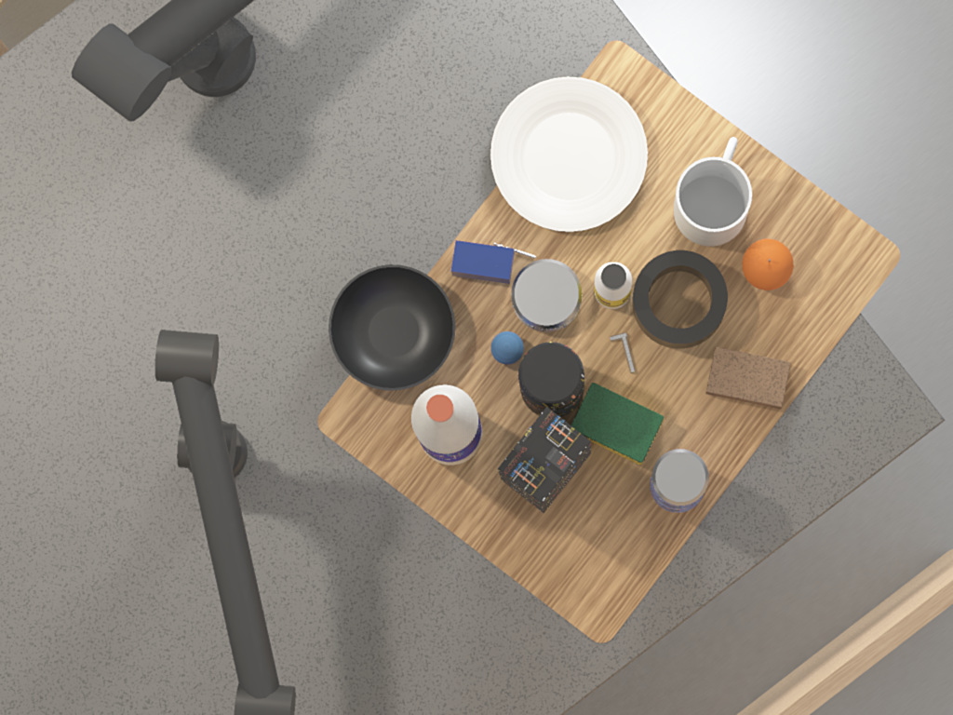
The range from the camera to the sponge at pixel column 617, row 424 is 3.76 meters.
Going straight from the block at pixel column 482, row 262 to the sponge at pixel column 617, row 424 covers 0.25 meters.
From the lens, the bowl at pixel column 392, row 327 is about 3.82 meters away.
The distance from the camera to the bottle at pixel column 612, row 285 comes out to 3.69 meters.
